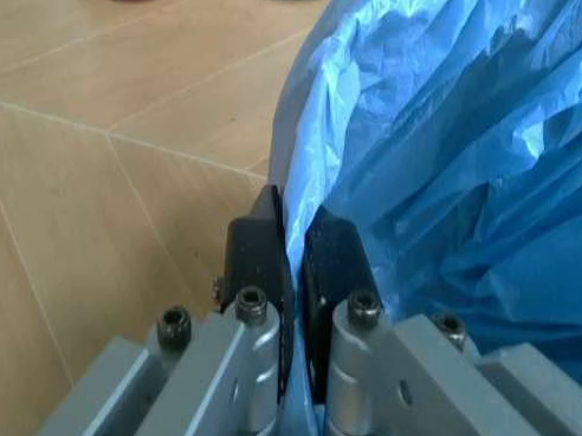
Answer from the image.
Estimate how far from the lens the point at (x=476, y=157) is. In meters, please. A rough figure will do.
0.21 m.
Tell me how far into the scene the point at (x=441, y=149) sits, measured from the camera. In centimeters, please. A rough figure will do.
21 cm.
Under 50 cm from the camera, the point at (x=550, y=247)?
Yep.
